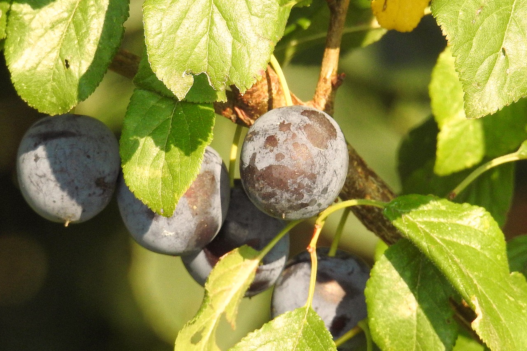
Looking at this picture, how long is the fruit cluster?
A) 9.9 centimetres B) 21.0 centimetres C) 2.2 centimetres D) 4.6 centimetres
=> A)
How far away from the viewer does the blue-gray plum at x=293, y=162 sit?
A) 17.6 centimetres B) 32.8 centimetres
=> A)
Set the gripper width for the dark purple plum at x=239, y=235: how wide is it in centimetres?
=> 3.0 centimetres
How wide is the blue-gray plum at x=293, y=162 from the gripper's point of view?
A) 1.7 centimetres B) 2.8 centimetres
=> B)
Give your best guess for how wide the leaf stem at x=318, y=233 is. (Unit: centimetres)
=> 0.2 centimetres
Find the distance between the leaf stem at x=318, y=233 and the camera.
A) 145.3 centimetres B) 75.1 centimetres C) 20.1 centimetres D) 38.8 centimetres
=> C)
